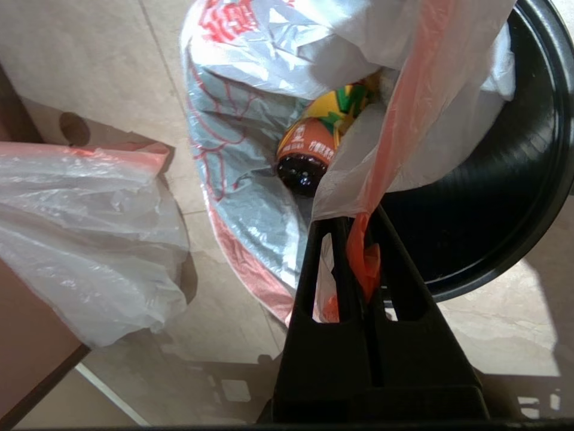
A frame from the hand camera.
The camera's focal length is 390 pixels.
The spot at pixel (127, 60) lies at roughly 57.8 cm from the camera.
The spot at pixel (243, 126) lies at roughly 32.4 cm from the camera.
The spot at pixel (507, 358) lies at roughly 59.6 cm from the camera.
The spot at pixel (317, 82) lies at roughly 27.0 cm from the camera.
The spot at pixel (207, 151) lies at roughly 30.1 cm from the camera.
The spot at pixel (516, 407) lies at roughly 63.4 cm from the camera.
